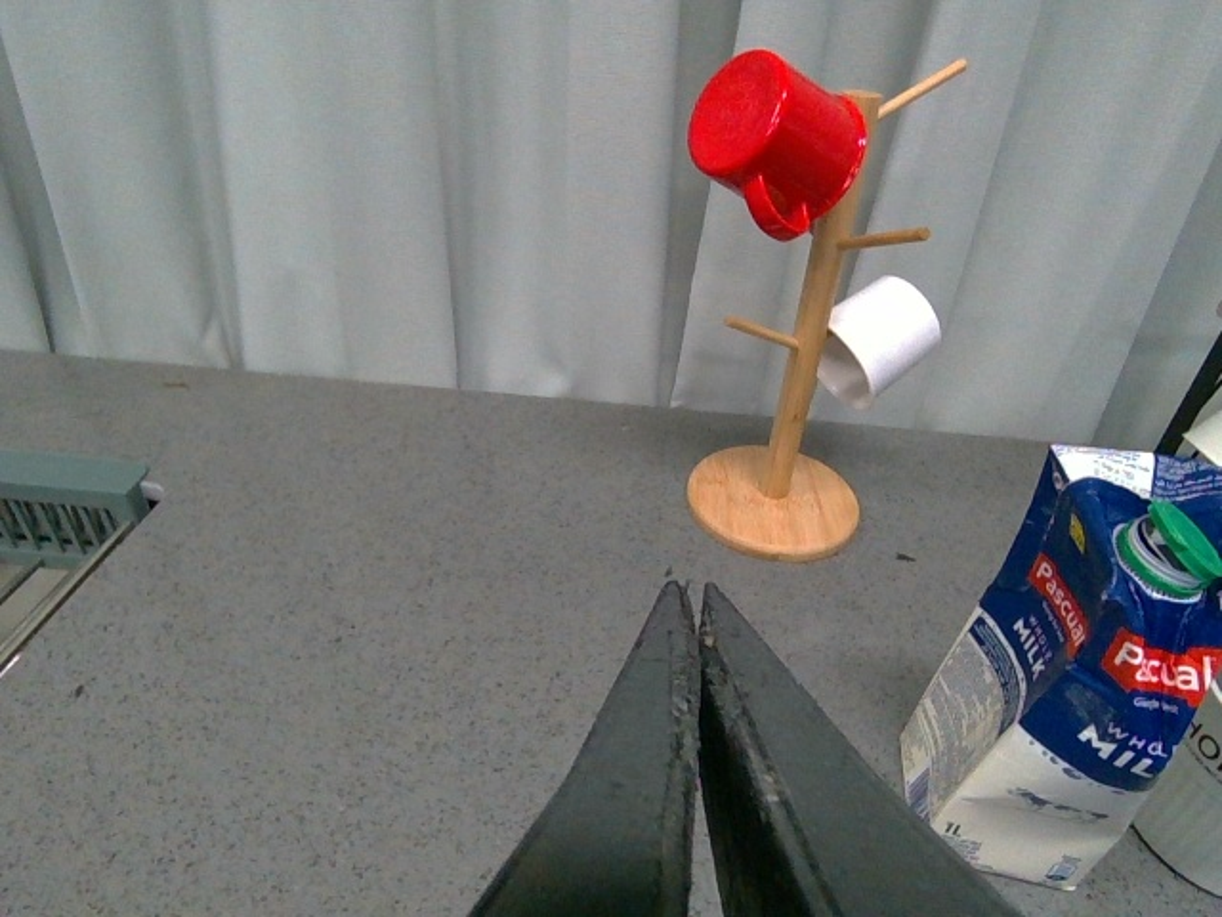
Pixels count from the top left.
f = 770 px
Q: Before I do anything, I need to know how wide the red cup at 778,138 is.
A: 6.5 cm
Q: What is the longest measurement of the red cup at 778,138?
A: 9.2 cm
